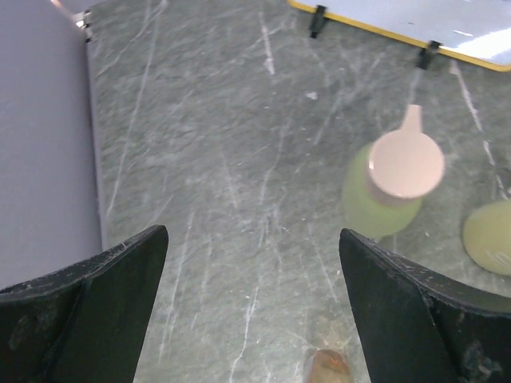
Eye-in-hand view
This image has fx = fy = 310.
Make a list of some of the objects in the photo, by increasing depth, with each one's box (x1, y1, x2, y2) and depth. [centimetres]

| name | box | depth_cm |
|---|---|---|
| white board | [288, 0, 511, 71] | 35.2 |
| gray panel | [0, 0, 101, 287] | 39.8 |

